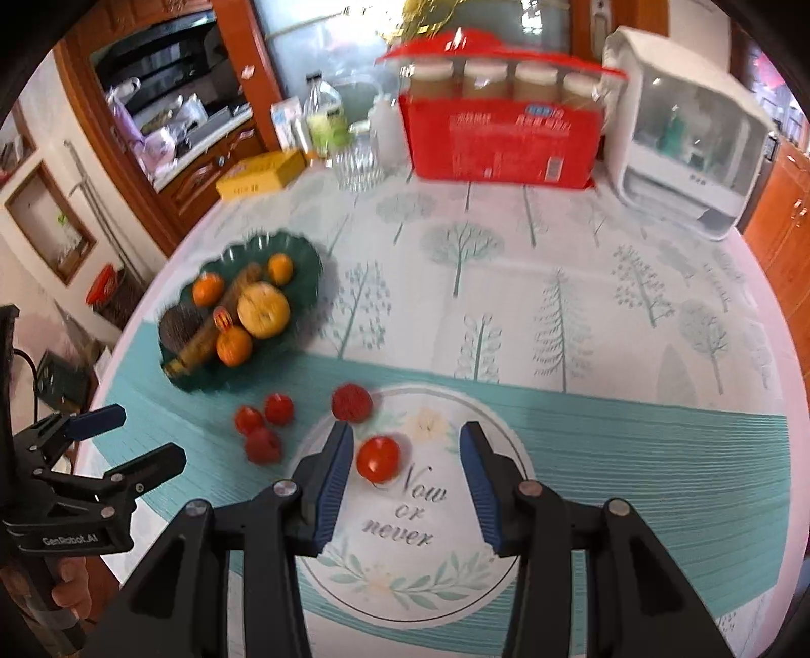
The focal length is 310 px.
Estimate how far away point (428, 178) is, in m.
0.43
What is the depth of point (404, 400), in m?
0.26
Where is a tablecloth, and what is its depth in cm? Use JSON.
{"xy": [658, 471], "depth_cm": 18.5}
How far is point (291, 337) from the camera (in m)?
0.28
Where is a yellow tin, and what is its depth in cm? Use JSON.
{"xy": [260, 174], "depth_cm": 47.1}
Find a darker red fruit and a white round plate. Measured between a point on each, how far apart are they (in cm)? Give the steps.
Darker red fruit: at (351, 402), depth ≈ 23.7 cm
White round plate: at (460, 552), depth ≈ 18.9 cm
Difference in the image plane ≈ 13.6 cm
Depth difference = 23.7 - 18.9 = 4.8 cm
Straight-line distance = √(difference in the image plane² + depth difference²) = √(13.6² + 4.8²) = 14.4 cm
